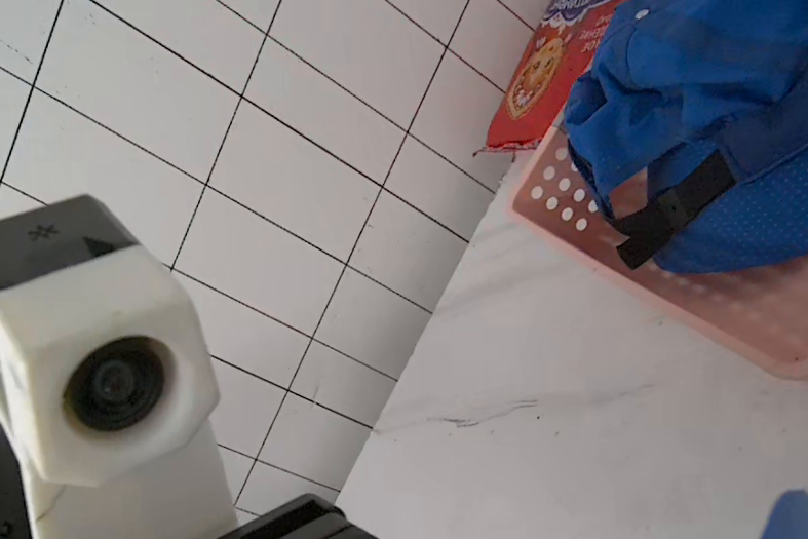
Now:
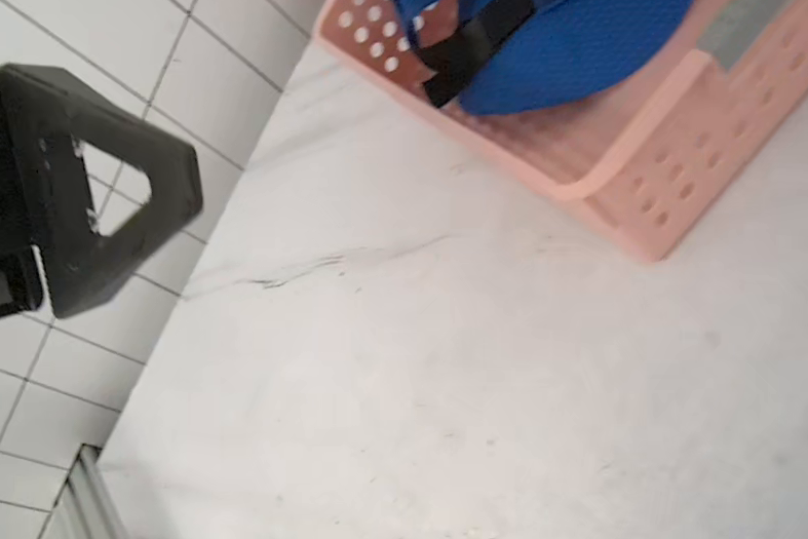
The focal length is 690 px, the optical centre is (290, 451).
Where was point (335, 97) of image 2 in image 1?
[523, 248]
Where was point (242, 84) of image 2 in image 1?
[431, 240]
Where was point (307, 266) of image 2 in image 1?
[501, 408]
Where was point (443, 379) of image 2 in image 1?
[653, 528]
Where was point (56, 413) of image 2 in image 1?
hidden
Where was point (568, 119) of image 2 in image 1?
[776, 277]
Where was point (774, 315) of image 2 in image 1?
out of view
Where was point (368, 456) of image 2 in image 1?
out of view
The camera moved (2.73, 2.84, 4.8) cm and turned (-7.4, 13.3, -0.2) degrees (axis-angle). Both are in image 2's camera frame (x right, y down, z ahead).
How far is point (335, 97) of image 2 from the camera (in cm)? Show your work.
In image 1: (523, 248)
Lens distortion: small, but non-square pixels can throw off triangulation
Estimated depth ≈ 59.7 cm
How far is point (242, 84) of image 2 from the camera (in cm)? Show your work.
In image 1: (431, 240)
Lens distortion: small, but non-square pixels can throw off triangulation
Estimated depth ≈ 68.6 cm
